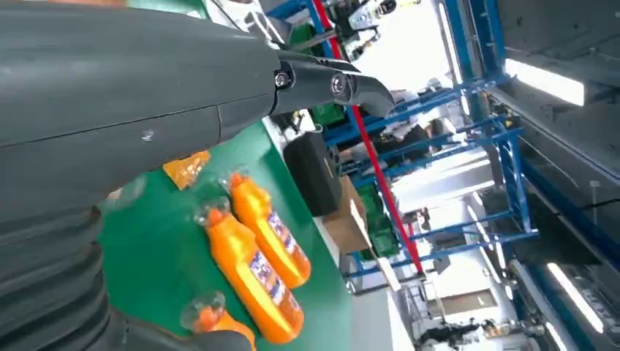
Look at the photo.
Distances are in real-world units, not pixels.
how far away is the spot at <264, 336> from the spot at <123, 215>
Reply in plain English. The distance is about 31 centimeters.
Please tell me the depth of the spot at <123, 215> as seen from the camera. Reply in plain English. Approximately 41 centimeters.
Find the depth of the spot at <264, 336>. Reply in plain English. About 55 centimeters.
